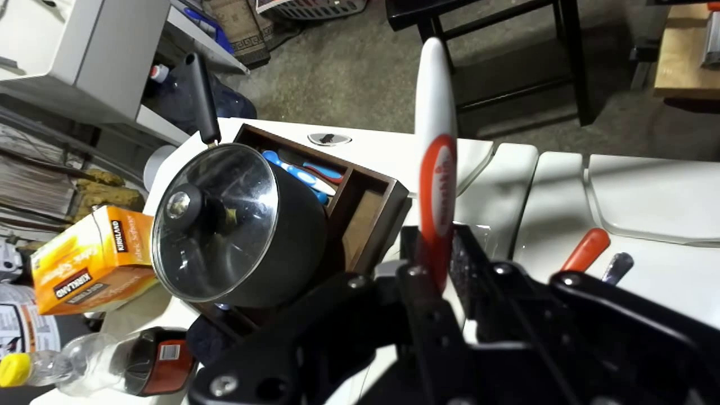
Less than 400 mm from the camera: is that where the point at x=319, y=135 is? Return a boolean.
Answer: False
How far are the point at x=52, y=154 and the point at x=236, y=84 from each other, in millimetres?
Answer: 952 mm.
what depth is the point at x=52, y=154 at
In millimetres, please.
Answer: 1842 mm.
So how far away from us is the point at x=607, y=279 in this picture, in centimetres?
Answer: 45.0 cm.
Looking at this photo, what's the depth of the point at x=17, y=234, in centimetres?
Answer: 170.2 cm.
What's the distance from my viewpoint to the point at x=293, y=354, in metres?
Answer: 0.092 m.
